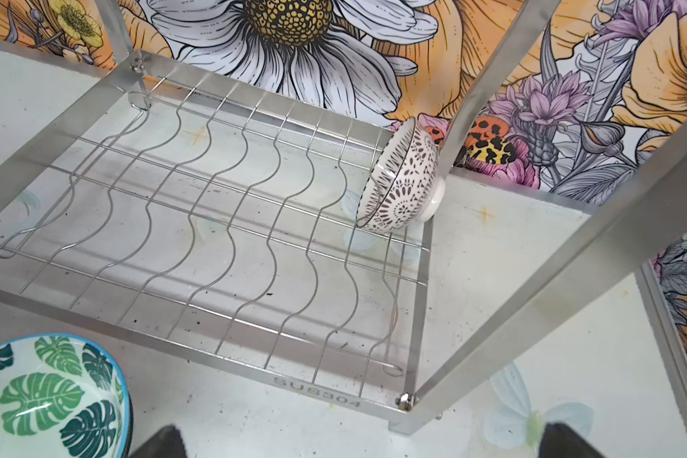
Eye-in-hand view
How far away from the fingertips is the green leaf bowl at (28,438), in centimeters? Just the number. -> 27.4
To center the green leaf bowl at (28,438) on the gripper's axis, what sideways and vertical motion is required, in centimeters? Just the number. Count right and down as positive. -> [-21.9, 13.1]
